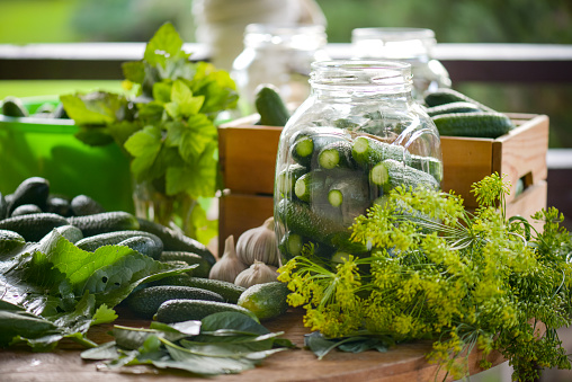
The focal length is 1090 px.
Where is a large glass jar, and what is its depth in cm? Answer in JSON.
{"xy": [350, 152], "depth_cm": 107.3}
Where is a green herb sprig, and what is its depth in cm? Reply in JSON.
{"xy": [163, 126], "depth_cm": 134.9}
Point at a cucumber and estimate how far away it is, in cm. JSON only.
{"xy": [195, 310], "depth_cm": 106.3}
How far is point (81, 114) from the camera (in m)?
1.404
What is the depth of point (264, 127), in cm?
133.3
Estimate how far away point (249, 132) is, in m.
1.339
